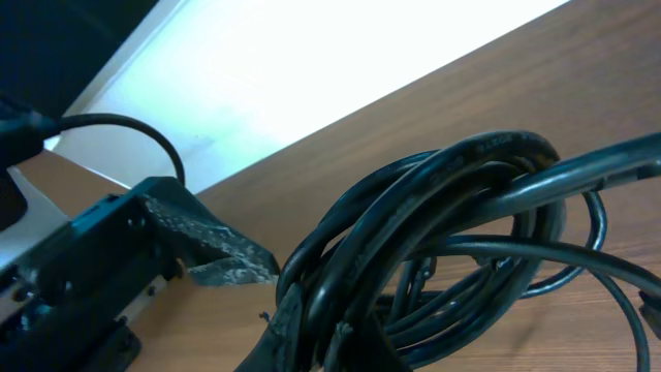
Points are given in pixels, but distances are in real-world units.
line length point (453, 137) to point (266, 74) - 15.1 in
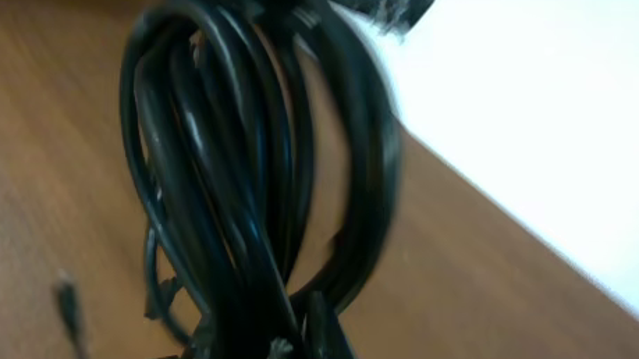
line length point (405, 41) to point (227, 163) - 24.6 in
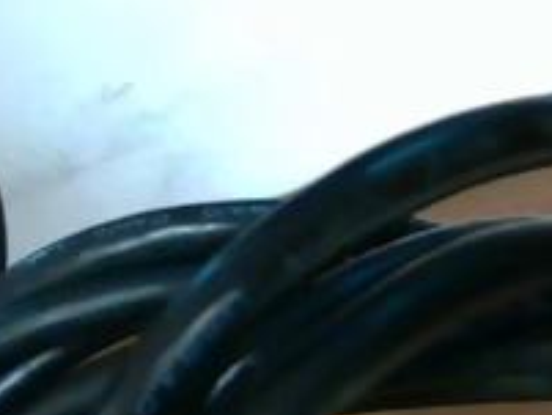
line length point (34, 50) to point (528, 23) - 15.3 in
